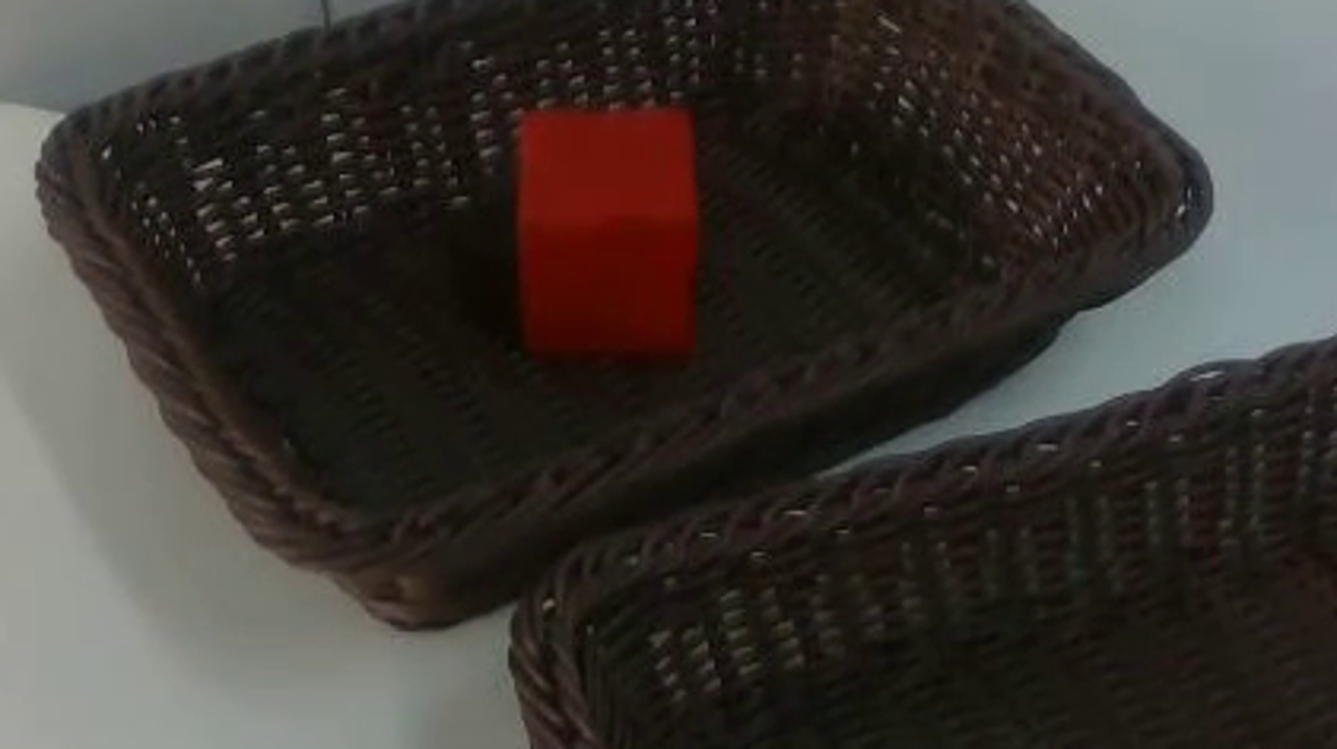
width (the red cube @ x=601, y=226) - 5 cm.
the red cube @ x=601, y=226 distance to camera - 53 cm.
